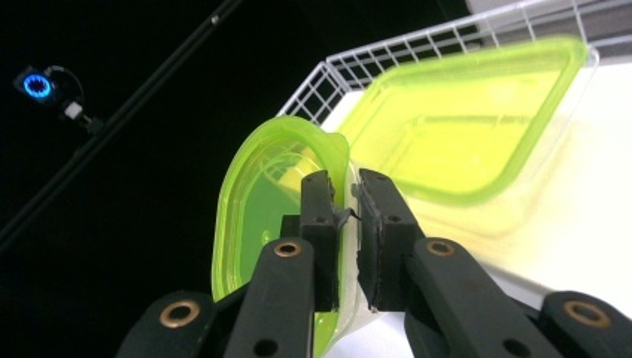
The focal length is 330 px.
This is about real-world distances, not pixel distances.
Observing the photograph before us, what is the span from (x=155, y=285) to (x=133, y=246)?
174 millimetres

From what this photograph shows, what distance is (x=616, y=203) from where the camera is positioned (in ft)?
0.48

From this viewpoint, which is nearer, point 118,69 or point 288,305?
point 288,305

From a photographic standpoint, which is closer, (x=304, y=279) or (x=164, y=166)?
(x=304, y=279)

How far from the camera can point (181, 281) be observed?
1.22 meters

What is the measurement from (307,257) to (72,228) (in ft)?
3.94

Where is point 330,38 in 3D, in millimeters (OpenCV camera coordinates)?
(61, -584, 1345)

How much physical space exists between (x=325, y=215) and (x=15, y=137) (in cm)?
118.3

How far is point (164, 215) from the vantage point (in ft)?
3.76

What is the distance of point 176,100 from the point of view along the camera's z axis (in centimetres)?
108.9

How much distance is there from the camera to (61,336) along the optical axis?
1046 mm

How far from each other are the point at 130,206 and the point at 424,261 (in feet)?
3.94

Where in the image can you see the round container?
[261, 209]

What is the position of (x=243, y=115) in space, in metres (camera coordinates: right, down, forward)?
(-0.271, -0.238, 1.226)

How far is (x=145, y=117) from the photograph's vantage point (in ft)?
3.43

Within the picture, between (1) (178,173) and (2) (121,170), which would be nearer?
(2) (121,170)

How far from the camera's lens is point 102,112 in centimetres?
99.5

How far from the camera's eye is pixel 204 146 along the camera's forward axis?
1173mm
